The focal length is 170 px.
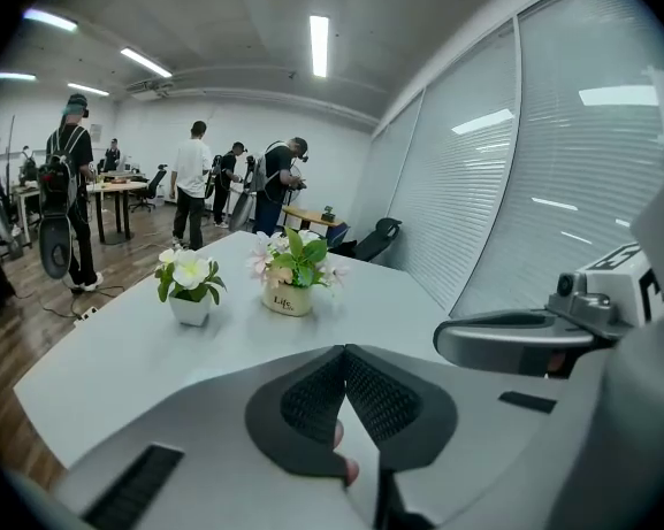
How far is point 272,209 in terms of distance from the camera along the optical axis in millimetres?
1695

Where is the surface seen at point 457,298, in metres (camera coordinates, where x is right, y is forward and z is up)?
(0.489, 0.581, -0.134)

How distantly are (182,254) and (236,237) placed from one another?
1.968 ft

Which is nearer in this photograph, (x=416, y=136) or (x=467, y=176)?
(x=467, y=176)

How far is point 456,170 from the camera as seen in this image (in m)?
0.71

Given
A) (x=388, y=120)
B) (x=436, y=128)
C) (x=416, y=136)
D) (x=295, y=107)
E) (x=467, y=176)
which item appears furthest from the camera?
(x=295, y=107)

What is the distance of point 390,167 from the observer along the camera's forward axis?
5.631 feet

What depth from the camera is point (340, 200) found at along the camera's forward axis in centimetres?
345.1

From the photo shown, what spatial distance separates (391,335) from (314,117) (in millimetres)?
4105

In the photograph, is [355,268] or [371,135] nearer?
[355,268]

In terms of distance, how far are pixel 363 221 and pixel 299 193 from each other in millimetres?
1745

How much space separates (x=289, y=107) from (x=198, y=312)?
168.08 inches

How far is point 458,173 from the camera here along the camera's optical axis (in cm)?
69.1

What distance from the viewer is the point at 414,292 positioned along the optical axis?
2.427 feet

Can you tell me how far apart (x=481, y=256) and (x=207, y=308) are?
0.83m

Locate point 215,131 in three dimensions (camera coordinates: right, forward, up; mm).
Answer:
(-2596, 2865, 2907)

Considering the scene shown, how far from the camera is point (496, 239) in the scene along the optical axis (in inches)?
18.05

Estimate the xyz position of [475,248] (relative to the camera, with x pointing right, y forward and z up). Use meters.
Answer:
(0.544, 0.538, 0.060)

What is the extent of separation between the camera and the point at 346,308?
49.8cm

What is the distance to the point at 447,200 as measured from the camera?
0.76 metres

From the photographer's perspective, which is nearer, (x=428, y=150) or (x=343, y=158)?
(x=428, y=150)

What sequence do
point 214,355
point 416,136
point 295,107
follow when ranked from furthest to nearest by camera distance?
point 295,107
point 416,136
point 214,355

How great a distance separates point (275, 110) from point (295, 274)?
4.22m
